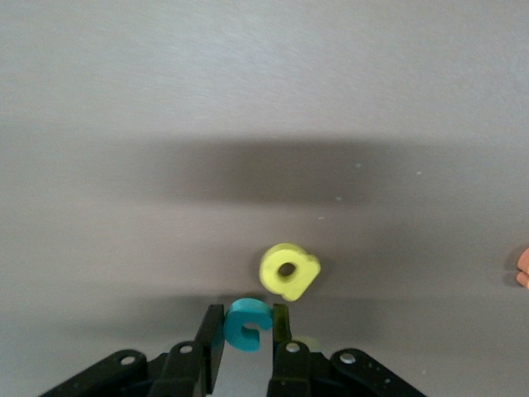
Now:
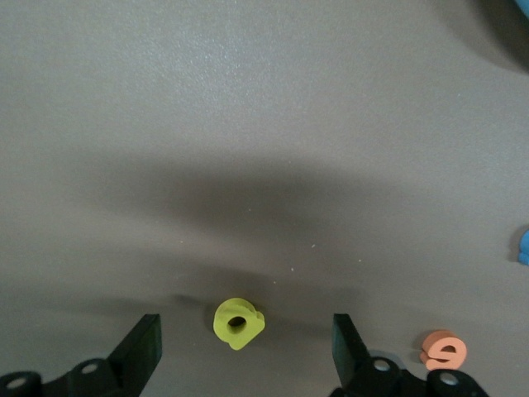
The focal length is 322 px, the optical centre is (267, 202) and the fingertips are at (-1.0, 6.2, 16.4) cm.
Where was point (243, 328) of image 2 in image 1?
[296, 275]
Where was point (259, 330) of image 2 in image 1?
[314, 275]
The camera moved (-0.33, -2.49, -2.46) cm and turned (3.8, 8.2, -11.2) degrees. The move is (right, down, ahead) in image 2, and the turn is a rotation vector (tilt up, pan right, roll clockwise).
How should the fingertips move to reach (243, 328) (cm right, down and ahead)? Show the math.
In image 1: (296, 275)
Lens distortion: small
With the camera's turn undone = (296, 275) rotated by (-3.8, -8.2, 11.2) degrees = (233, 298)
Disparity in y = 298 - 328 = -30 px
Pixels from centre = 298 - 202 = 96 px
Depth = (focal length · move down - pixels from centre · move ahead) / disparity = (322 · (-2.49) - 96 · (-2.46)) / (-30) = (-801.78 - (-236.16)) / (-30) = -565.62 / (-30) = 18.9 cm
Right of the camera = (x - centre x) · depth / focal length = (243 - 267) · 18.9 / 322 = -1.4 cm
Down from the camera = (y - centre y) · depth / focal length = (328 - 202) · 18.9 / 322 = 7.4 cm
From the fingertips = (right, down, depth) - fingertips = (-1.4, 7.4, 18.9) - (-1.0, 6.2, 16.4) = (-0.4, 1.2, 2.5) cm
If I closed now, would that point be between the fingertips? no
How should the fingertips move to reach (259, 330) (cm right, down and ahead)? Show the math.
In image 1: (314, 275)
Lens distortion: small
With the camera's turn undone = (314, 275) rotated by (-3.8, -8.2, 11.2) degrees = (251, 300)
Disparity in y = 300 - 330 = -30 px
Pixels from centre = 300 - 202 = 98 px
Depth = (focal length · move down - pixels from centre · move ahead) / disparity = (322 · (-2.49) - 98 · (-2.46)) / (-30) = (-801.78 - (-241.08)) / (-30) = -560.7 / (-30) = 18.7 cm
Right of the camera = (x - centre x) · depth / focal length = (259 - 267) · 18.7 / 322 = -0.5 cm
Down from the camera = (y - centre y) · depth / focal length = (330 - 202) · 18.7 / 322 = 7.4 cm
From the fingertips = (right, down, depth) - fingertips = (-0.5, 7.4, 18.7) - (-1.0, 6.2, 16.4) = (0.5, 1.2, 2.3) cm
If I closed now, would that point be between the fingertips? no
